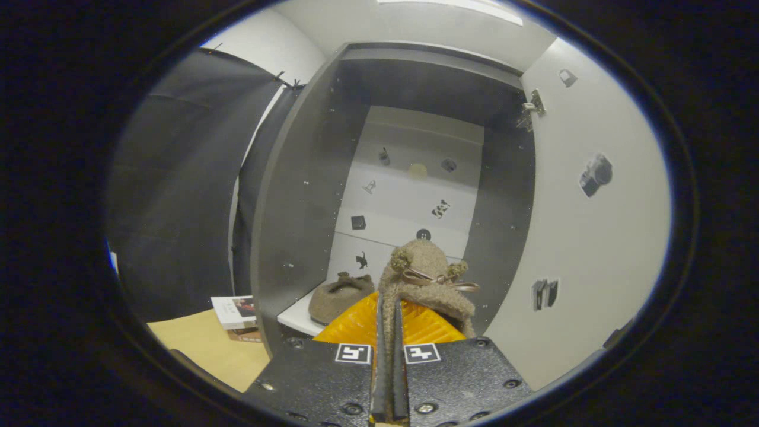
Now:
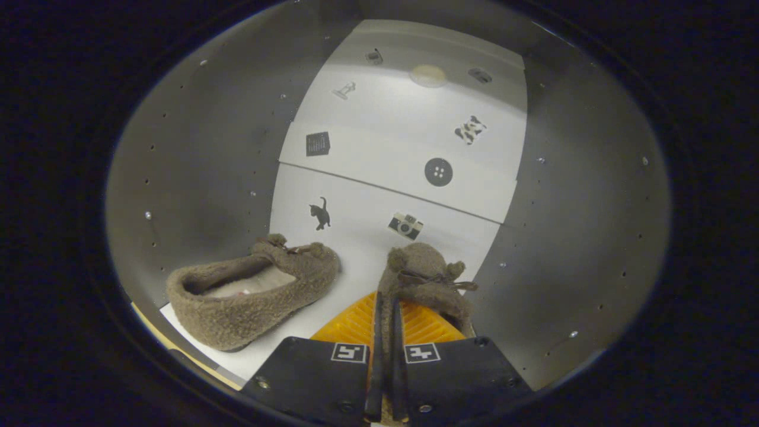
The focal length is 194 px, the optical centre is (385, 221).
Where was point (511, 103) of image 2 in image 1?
[467, 183]
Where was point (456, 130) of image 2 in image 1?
[432, 211]
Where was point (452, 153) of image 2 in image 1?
[430, 225]
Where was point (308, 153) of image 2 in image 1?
[353, 228]
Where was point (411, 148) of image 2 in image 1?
[408, 224]
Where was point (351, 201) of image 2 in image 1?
[379, 253]
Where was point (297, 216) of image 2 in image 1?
[348, 262]
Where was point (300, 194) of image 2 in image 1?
[350, 250]
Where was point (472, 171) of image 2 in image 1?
[442, 233]
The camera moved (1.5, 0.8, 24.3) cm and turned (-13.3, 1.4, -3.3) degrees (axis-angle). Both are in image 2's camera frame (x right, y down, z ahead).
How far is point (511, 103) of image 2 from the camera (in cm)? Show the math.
Same point in image 1: (467, 183)
Lens distortion: too large to triangulate
Depth by eye ≈ 20.7 cm
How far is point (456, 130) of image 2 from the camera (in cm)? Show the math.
Same point in image 1: (432, 211)
Lens distortion: too large to triangulate
Depth by eye ≈ 23.0 cm
